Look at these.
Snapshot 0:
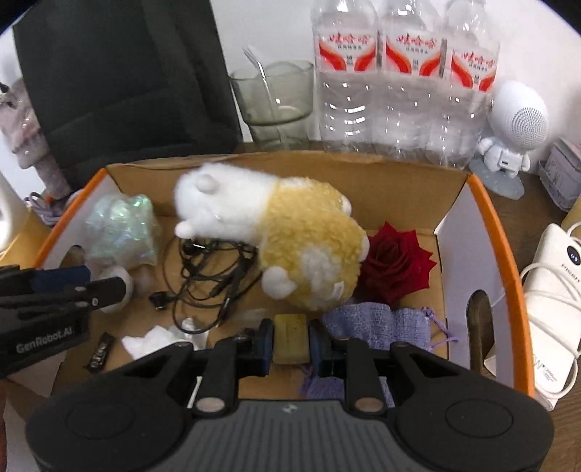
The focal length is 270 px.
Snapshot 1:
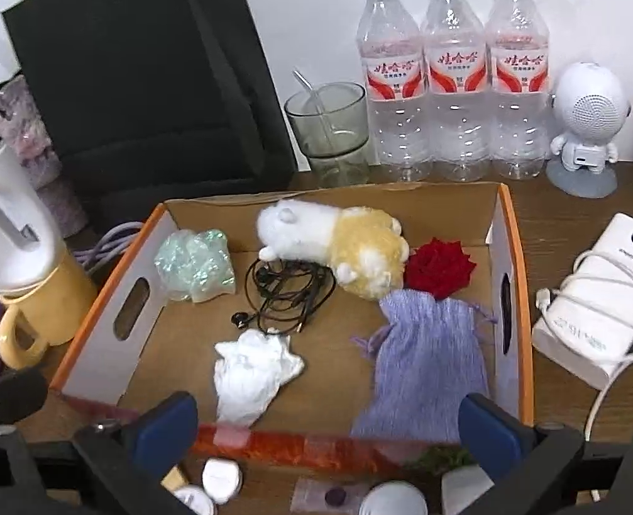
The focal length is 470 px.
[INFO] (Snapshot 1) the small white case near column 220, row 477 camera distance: 289 millimeters
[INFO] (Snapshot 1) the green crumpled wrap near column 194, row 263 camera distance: 409 millimeters
